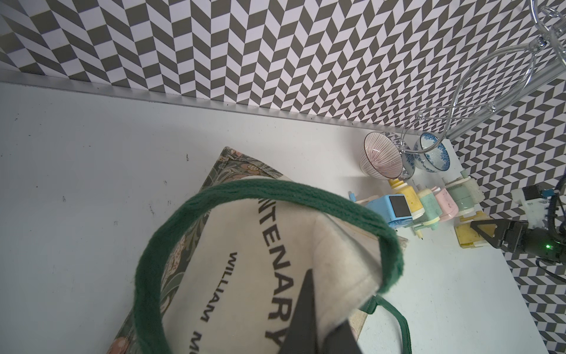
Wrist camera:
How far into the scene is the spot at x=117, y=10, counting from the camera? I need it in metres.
0.270 m
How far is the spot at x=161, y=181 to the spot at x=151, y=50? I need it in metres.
0.199 m
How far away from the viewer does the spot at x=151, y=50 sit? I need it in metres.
0.317 m
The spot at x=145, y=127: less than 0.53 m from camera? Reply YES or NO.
YES
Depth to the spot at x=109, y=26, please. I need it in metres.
0.282 m
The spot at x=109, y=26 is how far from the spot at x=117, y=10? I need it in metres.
0.028 m
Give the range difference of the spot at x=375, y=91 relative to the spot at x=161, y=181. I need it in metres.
0.198 m
